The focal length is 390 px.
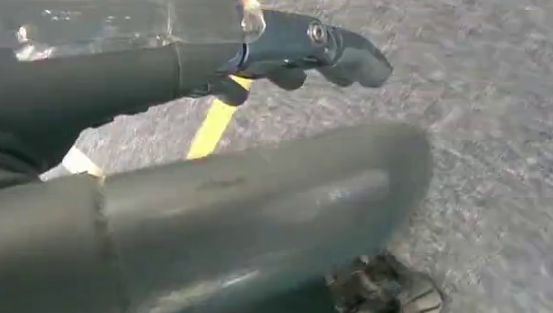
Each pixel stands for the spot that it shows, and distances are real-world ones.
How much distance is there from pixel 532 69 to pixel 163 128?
707mm

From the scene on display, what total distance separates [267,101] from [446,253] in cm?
42.2

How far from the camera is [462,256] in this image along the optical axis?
58.9 cm

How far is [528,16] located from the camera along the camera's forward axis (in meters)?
0.573

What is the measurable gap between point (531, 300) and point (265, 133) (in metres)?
0.526

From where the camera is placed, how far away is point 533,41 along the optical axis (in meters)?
0.566

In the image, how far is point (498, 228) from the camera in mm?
569

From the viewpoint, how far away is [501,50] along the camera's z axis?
58.5 centimetres

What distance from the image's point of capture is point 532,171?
55.4 centimetres

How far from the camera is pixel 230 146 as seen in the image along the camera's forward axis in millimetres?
782

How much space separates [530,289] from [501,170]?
184 mm

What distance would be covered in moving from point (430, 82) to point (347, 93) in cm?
14.2

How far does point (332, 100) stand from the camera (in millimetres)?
699

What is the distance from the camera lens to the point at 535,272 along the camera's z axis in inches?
21.40

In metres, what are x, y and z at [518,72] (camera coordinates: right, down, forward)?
(0.375, -0.131, 0.573)

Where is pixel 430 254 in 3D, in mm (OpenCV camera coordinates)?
(253, 162, 611)

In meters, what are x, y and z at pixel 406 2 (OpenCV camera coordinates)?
(0.223, -0.265, 0.655)

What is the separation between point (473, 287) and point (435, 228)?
0.107 meters
